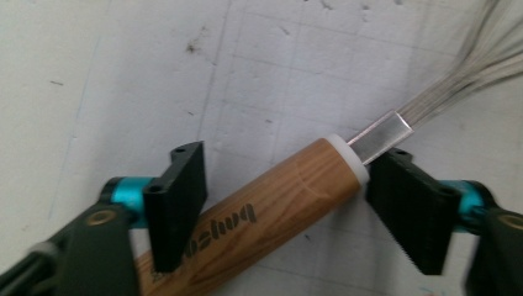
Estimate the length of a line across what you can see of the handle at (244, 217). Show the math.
Actual size ≈ 2.1 cm
Opposite edges: (231, 196), (268, 253)
Size in the image = √((268 − 231)² + (253 − 196)²) = 68 px
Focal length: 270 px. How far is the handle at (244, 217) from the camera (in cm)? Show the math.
Depth = focal length × actual size ÷ size in the image = 270 × 2.1 ÷ 68 = 8.3 cm
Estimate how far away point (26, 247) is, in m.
0.10
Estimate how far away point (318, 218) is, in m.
0.09
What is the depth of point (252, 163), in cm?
10.7
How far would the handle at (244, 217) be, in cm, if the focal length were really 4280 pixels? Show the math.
Depth = focal length × actual size ÷ size in the image = 4280 × 2.1 ÷ 68 = 132.2 cm
